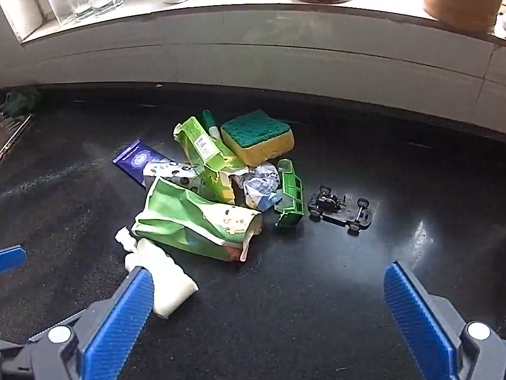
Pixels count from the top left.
Is the green bag @ column 176, row 216 under 8 cm across? Return a boolean. -> true
Does the green bag @ column 176, row 216 have to move left or right to be centred horizontally in the picture? -> right
Toward the green bag @ column 176, row 216: must the yellow-green sponge @ column 256, row 138 shift left or right in the frame? -> left
Measured from the green bag @ column 176, row 216, is the yellow-green sponge @ column 256, row 138 up or down in the camera frame? -> up
